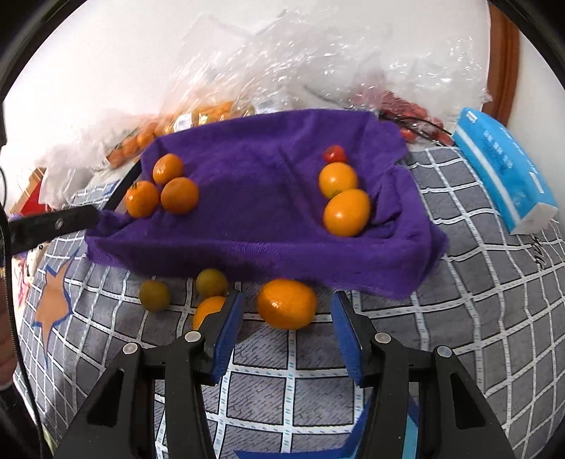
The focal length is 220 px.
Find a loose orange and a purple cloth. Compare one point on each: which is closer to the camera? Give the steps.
Loose orange: at (287, 303), depth ≈ 11.7 cm
Purple cloth: at (254, 219), depth ≈ 18.6 cm
Depths: 11.7 < 18.6
Closer to the camera: loose orange
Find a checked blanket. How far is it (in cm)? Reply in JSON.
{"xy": [459, 300], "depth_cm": 11.3}
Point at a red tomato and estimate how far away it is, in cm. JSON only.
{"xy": [334, 154], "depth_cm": 19.6}
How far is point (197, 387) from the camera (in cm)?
5.3
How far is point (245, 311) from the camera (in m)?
0.15
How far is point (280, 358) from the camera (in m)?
0.12
